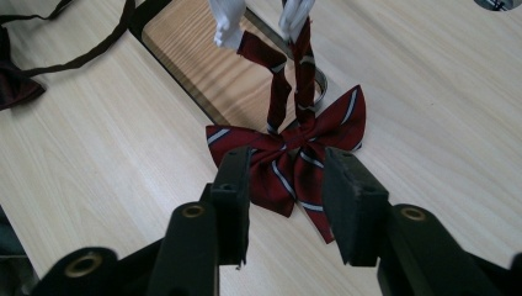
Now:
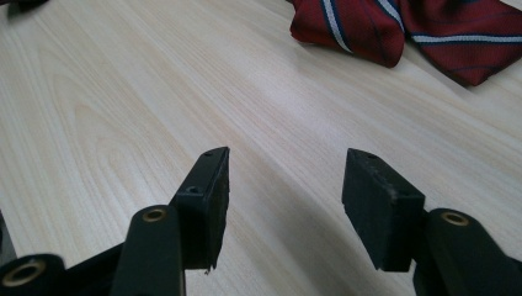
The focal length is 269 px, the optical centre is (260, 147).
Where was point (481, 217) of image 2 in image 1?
out of view
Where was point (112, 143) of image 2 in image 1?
[109, 244]
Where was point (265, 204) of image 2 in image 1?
out of view
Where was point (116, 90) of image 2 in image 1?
[108, 200]
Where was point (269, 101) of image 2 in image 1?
hidden
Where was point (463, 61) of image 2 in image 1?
[325, 225]
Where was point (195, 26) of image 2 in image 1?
[162, 150]
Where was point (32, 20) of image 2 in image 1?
[33, 115]
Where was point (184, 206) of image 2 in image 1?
on the gripper
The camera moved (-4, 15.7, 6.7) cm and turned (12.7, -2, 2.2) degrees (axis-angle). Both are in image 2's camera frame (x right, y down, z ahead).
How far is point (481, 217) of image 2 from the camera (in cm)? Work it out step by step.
Match in image 1: out of view, so can't triangulate
Estimated depth ≈ 11.7 cm
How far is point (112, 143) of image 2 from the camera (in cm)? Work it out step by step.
Match in image 1: (109, 244)
Lens distortion: small
With the camera's turn undone = (109, 244) rotated by (-12.7, 2, -2.2) degrees = (110, 322)
Parallax in y = 322 - 143 = 179 px
Pixels from centre = 322 - 147 = 175 px
Depth = (focal length × move down - pixels from centre × move ahead) / parallax = (269 × 15.7 - 175 × 6.7) / 179 = (4223.3 - 1172.5) / 179 = 3050.8 / 179 = 17.0 cm
